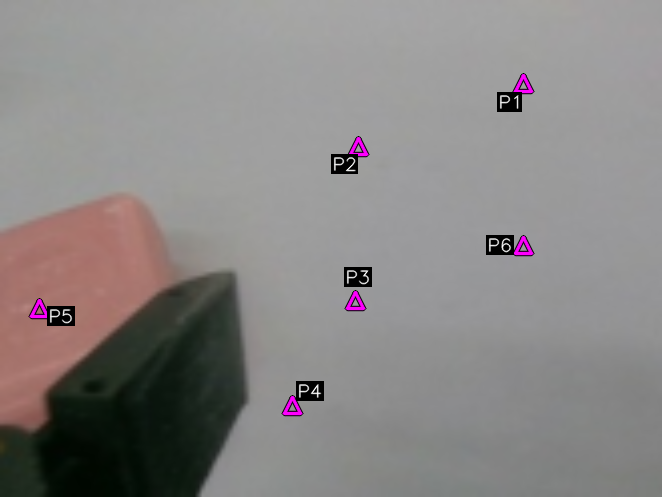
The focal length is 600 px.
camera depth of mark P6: 17.6 cm.
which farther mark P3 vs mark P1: Mark P1.
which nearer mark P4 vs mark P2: Mark P4.
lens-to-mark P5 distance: 15.4 cm.
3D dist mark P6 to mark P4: 8.3 cm.
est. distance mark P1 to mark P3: 14.0 cm.
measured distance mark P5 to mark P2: 12.8 cm.
